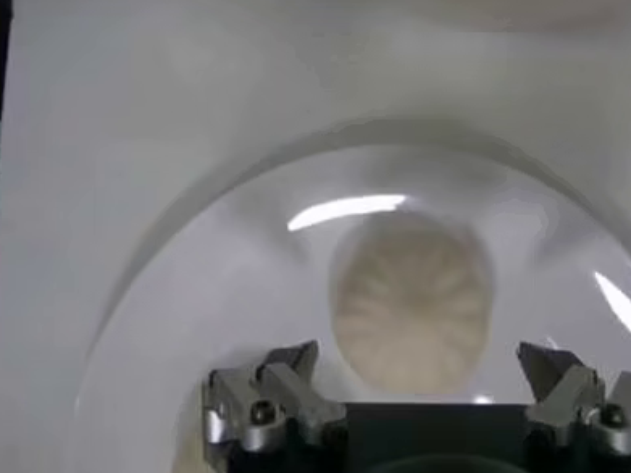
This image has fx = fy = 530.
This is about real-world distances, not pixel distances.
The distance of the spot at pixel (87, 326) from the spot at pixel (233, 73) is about 15.9 cm.
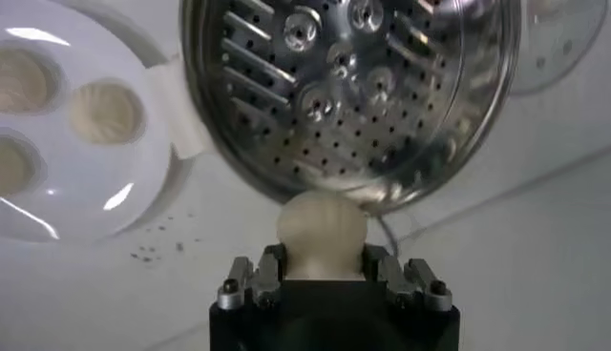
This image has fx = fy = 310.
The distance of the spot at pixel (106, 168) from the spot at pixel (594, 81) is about 83.9 cm.
